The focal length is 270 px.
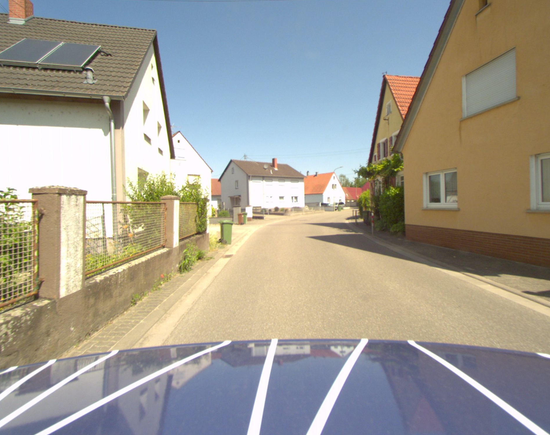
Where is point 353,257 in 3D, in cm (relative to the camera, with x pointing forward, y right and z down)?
(844, 245, 126)

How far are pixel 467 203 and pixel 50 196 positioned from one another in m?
11.7

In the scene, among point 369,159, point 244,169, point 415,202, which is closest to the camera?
point 415,202

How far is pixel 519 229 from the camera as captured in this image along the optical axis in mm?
6263

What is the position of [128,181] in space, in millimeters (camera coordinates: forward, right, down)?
(8355, -4648, -1159)

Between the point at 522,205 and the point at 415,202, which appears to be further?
the point at 415,202

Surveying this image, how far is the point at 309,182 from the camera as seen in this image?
211 ft

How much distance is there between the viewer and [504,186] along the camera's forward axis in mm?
6547

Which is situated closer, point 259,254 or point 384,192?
point 259,254

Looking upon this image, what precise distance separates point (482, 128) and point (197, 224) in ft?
27.3

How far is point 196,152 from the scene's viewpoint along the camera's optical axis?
101ft

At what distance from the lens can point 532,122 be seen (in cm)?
583

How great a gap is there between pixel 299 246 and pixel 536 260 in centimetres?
668

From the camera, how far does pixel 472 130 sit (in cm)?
729

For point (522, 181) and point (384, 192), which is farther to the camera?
point (384, 192)

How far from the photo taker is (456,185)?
8.45 metres

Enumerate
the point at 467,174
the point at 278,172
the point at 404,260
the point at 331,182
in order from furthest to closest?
the point at 331,182 → the point at 278,172 → the point at 404,260 → the point at 467,174

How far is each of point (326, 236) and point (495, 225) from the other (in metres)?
7.43

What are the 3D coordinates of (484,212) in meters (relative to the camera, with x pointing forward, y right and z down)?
(7.11, 5.59, -0.13)

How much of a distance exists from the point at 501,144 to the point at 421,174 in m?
2.90

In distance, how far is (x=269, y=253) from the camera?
9291 millimetres

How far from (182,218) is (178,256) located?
131 cm

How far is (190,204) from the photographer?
7516 mm
